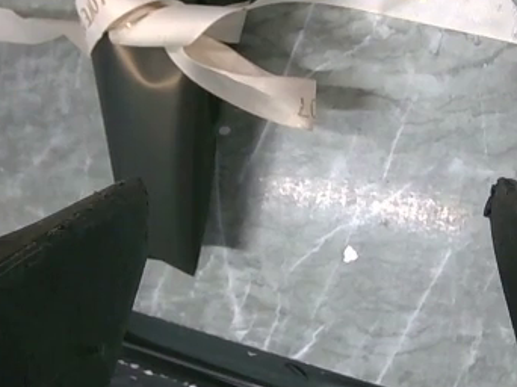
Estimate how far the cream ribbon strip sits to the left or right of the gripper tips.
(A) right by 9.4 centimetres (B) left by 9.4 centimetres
B
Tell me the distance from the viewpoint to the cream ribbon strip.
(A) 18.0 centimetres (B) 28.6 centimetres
B
